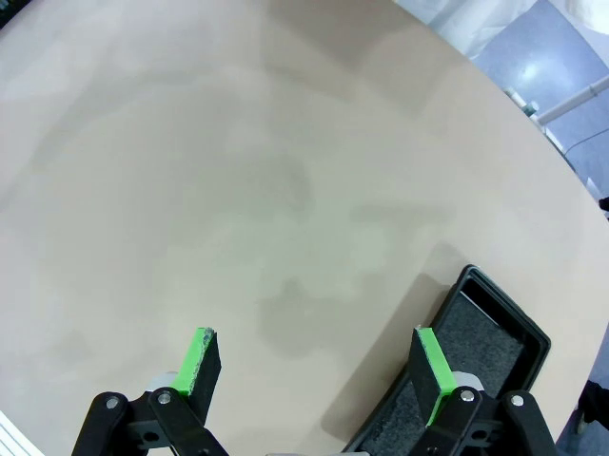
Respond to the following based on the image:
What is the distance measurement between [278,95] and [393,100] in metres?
0.108

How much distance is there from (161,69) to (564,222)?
45.4cm

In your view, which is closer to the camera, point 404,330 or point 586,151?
point 404,330

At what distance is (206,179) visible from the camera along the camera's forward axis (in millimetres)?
259

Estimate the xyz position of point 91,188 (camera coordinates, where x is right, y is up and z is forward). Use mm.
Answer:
(-177, 38, 242)

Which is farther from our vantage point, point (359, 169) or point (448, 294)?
point (359, 169)

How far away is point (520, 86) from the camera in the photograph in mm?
1322

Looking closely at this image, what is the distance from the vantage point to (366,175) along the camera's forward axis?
0.921 ft

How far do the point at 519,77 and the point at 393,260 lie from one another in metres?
1.649

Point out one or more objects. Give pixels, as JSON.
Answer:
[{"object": "black foam-lined tray", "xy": [480, 366]}]

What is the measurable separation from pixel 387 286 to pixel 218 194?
0.154 metres

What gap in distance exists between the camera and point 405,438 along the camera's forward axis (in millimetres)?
246

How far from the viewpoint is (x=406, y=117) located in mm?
297

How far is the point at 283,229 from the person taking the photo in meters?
0.263

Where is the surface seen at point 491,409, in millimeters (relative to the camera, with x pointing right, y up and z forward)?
(67, -63, 99)

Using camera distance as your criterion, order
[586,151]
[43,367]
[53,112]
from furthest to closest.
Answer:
[586,151] > [53,112] > [43,367]

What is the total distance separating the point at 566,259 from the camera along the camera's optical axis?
0.309 meters

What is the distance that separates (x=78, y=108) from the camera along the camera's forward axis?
0.248m
